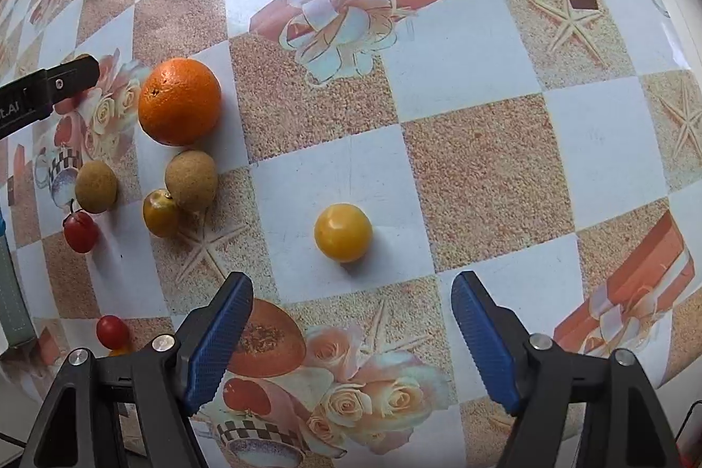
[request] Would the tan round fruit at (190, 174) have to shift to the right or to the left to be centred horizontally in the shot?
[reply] Right.
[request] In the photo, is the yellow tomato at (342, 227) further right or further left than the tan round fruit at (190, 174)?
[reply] Right.
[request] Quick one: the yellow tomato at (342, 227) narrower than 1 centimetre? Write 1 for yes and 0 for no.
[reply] 0
